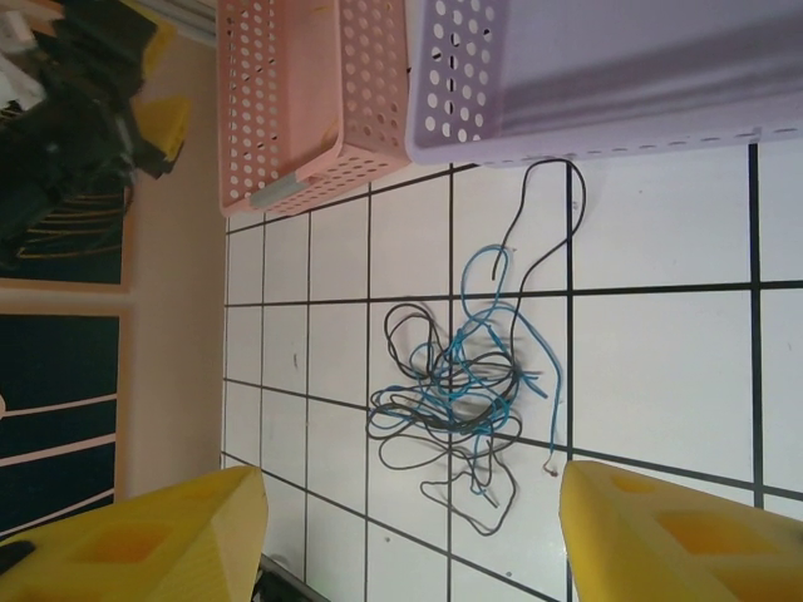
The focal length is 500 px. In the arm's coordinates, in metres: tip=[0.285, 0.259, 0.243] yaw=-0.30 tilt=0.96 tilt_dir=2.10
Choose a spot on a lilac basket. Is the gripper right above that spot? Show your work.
Lilac basket: at (522, 80)
Spot straight below the gripper: (740, 405)
Gap right in the picture: about -0.106 m
Gap up in the picture: about 0.217 m
Picture right, in the arm's axes = (cos(yaw), sin(yaw)) = (cos(-0.30), sin(-0.30)) = (0.955, -0.296)
Picture up, in the arm's axes = (-sin(yaw), cos(yaw)) = (0.296, 0.955)
Move = gap right * picture right + gap up * picture up = -0.106 * (0.955, -0.296) + 0.217 * (0.296, 0.955) = (-0.037, 0.239) m
Target = tip + move = (0.285, 0.259) + (-0.037, 0.239) = (0.248, 0.498) m
Length of the move = sqrt((-0.037)^2 + 0.239^2) = 0.242 m
Lined up (within 0.02 m)? 0.242 >= 0.02, so no
